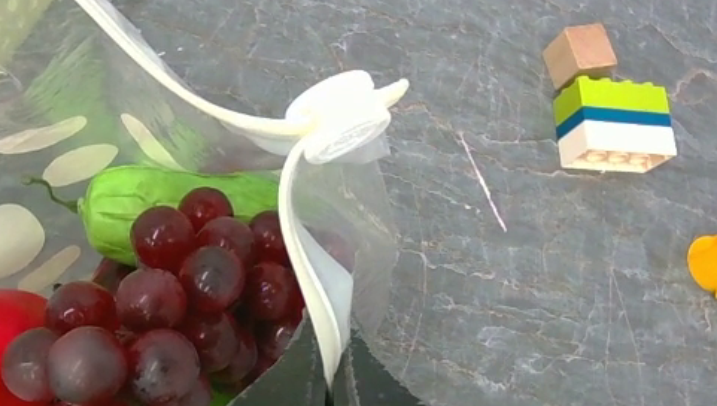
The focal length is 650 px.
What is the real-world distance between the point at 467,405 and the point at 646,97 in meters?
0.23

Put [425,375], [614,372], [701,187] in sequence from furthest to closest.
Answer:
[701,187], [614,372], [425,375]

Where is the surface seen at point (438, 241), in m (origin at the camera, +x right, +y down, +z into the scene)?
(0.048, 0.023, 0.387)

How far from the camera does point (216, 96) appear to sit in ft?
1.25

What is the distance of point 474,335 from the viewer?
14.68 inches

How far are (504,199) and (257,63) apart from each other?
174mm

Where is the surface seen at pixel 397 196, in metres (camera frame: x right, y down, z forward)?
(0.023, -0.003, 0.389)

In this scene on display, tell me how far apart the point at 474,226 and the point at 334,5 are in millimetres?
167

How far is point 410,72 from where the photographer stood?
42.1cm

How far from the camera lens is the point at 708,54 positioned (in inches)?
19.41

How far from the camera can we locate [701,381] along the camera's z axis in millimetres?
401

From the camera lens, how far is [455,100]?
16.63 inches

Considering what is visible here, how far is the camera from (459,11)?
1.467ft

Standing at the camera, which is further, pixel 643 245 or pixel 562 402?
pixel 643 245

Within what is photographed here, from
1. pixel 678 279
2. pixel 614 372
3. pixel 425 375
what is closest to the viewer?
pixel 425 375

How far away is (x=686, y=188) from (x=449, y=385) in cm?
22.4

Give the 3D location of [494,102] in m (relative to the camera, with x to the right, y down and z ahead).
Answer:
(0.088, -0.065, 0.430)

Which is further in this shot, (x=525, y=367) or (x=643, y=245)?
(x=643, y=245)

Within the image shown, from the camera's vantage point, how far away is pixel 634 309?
406 millimetres

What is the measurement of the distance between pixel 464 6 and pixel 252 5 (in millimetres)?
144

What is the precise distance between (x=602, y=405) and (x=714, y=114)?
0.772 feet

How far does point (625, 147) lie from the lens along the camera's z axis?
0.41 meters

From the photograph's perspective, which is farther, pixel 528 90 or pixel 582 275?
pixel 528 90
